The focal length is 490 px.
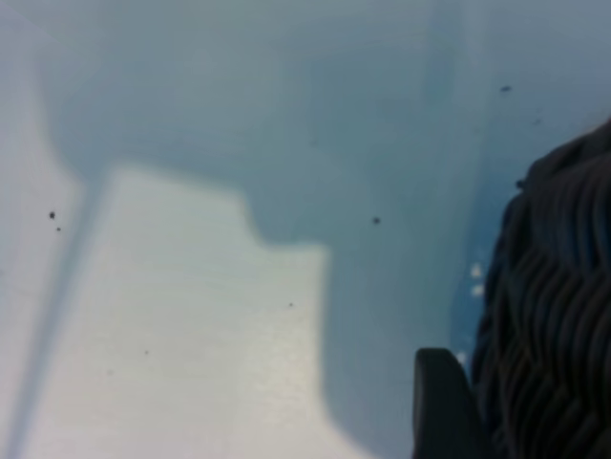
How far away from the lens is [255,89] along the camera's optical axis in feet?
0.61

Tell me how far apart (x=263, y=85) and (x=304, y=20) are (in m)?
0.03

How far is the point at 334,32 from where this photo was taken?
0.18m

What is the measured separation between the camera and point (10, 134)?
0.18 m

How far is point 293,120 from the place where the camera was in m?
0.19

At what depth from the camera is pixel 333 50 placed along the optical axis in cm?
18.4

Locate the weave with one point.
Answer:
(558, 306)

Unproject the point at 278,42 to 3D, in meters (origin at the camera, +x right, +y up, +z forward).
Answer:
(-0.012, 0.064, 0.183)

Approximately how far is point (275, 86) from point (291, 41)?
0.02m

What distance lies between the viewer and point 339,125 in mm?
189

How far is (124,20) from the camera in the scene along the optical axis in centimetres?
17.8

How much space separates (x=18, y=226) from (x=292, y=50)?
4.85 inches

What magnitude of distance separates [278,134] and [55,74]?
8.3 cm

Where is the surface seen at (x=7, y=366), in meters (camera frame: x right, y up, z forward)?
(-0.122, -0.060, 0.199)

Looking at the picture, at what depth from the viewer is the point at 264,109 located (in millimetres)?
187
